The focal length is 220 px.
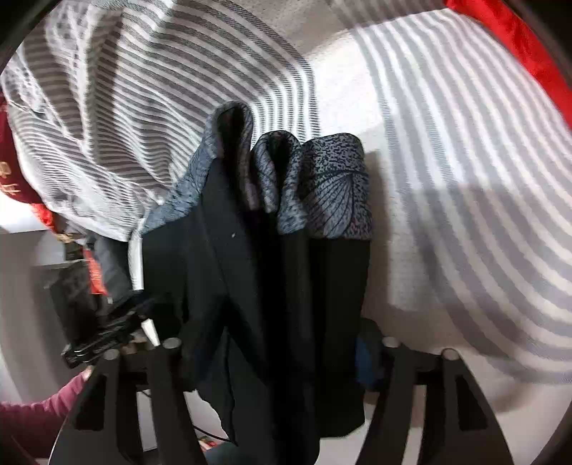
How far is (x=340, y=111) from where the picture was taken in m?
0.143

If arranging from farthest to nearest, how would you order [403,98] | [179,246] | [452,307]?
[179,246]
[403,98]
[452,307]

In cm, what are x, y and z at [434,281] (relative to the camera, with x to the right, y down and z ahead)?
(8.1, 2.0, 9.5)

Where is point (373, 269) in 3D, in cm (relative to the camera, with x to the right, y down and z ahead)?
(5.5, 1.6, 12.2)

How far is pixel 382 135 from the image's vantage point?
0.120 m

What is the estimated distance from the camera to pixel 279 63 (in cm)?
16.4

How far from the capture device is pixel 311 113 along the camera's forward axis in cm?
16.3

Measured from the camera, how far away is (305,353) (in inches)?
3.28

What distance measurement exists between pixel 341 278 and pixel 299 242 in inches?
0.92

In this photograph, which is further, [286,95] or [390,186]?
[286,95]

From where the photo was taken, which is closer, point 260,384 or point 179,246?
point 260,384

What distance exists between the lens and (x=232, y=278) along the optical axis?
0.099 metres

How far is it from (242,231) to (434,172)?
0.108 metres

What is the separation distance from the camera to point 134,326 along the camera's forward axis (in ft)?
0.605

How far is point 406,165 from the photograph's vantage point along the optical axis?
0.109m

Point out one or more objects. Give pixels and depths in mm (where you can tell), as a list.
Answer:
- garment (271,286): 92 mm
- printed band (329,193)

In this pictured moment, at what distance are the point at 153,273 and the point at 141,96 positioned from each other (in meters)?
0.212

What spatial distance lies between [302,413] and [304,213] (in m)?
0.093
